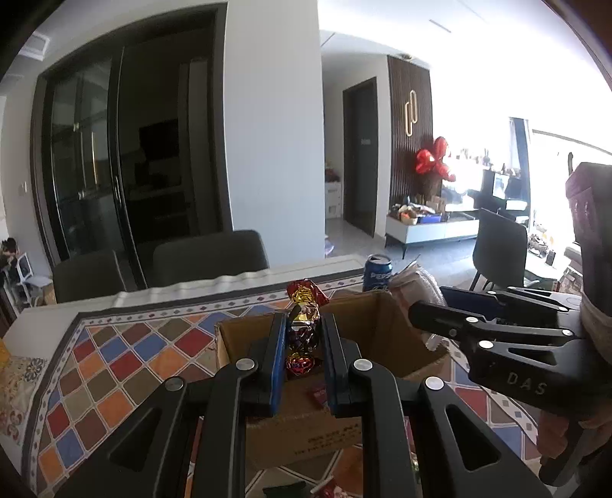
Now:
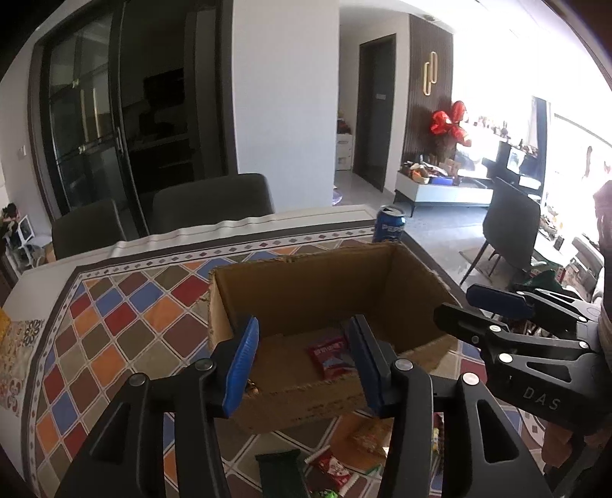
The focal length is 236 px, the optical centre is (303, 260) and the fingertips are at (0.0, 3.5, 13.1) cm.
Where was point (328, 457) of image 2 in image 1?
[332, 486]
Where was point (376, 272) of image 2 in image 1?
[366, 320]
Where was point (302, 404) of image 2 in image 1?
[303, 435]
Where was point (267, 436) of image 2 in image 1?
[273, 471]
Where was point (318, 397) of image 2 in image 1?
[317, 427]
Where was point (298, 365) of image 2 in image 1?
[297, 404]
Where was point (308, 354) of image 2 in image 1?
[308, 396]
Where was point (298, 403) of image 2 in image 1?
[299, 434]
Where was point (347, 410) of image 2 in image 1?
[346, 443]
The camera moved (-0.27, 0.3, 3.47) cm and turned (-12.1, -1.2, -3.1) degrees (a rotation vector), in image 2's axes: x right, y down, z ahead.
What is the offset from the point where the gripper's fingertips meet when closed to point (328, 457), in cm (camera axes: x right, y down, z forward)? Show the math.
Match in image 1: (332, 486)
Lens distortion: too large to triangulate
Depth ~ 19.2 cm
Right of the camera ~ 2.8 cm
Down from the camera ~ 21.7 cm
Offset = (right, down, depth) - fingertips = (2.8, 21.7, 19.2) - (0.0, 3.5, 13.1) = (2.8, 18.2, 6.1) cm
Between the fingers? no
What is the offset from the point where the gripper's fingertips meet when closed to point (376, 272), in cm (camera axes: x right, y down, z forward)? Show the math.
Match in image 1: (366, 320)
Lens distortion: small
With the camera's turn undone = (366, 320) rotated by (12.1, 1.2, 3.1) degrees = (367, 272)
Shift in x = 367 - 376 = -9 px, too small to triangulate
Depth ~ 30.3 cm
Right of the camera ~ 9.8 cm
Down from the camera ~ 1.6 cm
Offset = (right, down, depth) - fingertips = (9.8, 1.6, 30.3) - (0.0, 3.5, 13.1) = (9.8, -1.9, 17.2) cm
Between the fingers? no
